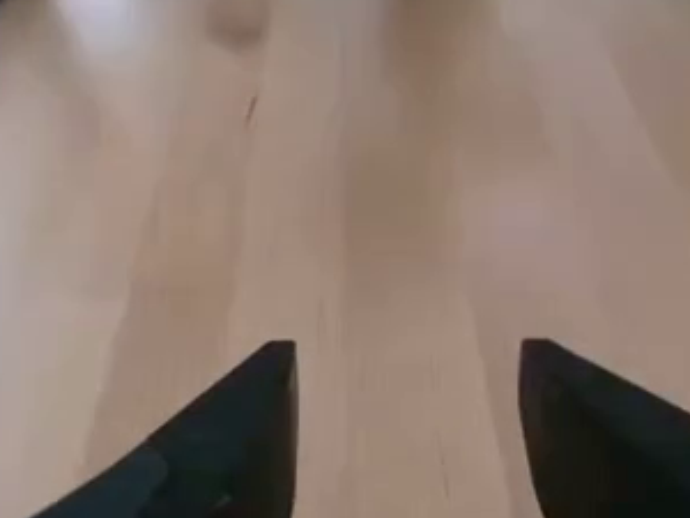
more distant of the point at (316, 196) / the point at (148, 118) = the point at (148, 118)
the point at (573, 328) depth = 26.7 centimetres
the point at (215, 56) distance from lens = 46.0 centimetres
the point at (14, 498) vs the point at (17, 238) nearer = the point at (14, 498)
